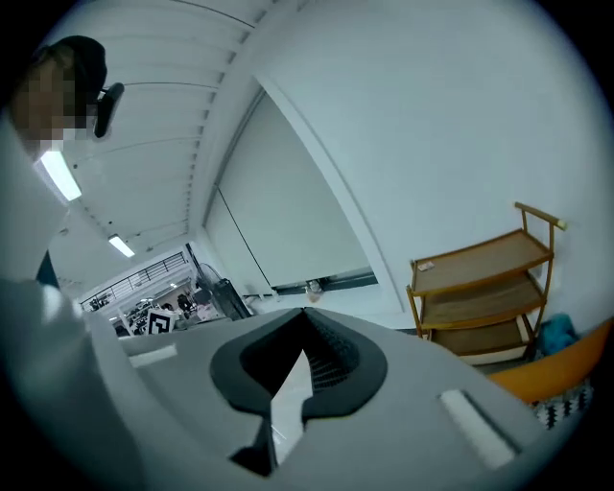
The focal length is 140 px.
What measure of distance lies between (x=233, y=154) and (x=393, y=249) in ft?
6.99

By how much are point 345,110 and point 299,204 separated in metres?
0.86

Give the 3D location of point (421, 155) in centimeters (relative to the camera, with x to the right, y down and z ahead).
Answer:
(58.0, -43.9, 55.3)

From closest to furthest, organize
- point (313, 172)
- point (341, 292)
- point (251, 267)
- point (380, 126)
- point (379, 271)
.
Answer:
point (380, 126)
point (379, 271)
point (313, 172)
point (341, 292)
point (251, 267)

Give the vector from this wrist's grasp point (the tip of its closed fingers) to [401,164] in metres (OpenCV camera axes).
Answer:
(0.507, -0.465, 0.525)

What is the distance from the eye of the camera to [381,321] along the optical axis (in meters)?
1.06

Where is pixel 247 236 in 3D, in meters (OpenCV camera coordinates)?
(-0.894, -0.095, 2.126)

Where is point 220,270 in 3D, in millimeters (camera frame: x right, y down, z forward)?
(-2204, 724, 3357)

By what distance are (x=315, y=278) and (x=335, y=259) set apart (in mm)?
402

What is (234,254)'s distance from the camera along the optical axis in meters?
2.69

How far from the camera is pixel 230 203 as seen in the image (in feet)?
6.91

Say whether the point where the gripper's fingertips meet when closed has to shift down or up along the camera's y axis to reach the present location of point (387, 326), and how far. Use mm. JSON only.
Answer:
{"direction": "down", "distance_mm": 662}

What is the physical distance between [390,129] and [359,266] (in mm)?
1026

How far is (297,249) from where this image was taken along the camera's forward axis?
1.60 meters

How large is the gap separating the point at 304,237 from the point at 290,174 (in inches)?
24.95

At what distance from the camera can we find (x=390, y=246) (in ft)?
2.73

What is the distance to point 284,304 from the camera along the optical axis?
2.10 meters

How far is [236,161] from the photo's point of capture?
1673 millimetres

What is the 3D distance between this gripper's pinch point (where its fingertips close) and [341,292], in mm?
1542

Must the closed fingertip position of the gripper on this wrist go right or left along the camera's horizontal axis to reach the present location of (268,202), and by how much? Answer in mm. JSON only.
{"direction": "left", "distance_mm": 431}

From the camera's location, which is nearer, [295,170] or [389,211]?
[389,211]

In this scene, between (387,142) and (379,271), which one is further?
(379,271)

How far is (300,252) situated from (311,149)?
1031 mm

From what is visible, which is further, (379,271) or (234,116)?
(234,116)

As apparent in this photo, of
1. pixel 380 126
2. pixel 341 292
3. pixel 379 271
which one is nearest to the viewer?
pixel 380 126

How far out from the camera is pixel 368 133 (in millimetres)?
659

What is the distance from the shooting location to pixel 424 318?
584 millimetres
